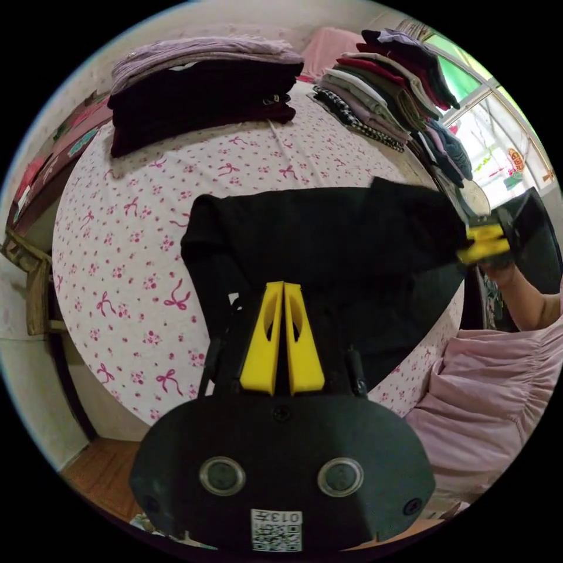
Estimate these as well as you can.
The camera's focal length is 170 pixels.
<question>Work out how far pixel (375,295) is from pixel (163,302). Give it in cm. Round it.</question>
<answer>About 27 cm.</answer>
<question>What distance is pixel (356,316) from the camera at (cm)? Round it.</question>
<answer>That's 21 cm.</answer>
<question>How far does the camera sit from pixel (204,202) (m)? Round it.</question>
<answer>I'd estimate 0.16 m.</answer>
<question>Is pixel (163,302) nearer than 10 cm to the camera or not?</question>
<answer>Nope.</answer>
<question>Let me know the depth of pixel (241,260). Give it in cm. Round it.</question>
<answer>17 cm or so.</answer>
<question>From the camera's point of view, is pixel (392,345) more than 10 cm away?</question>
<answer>Yep.</answer>
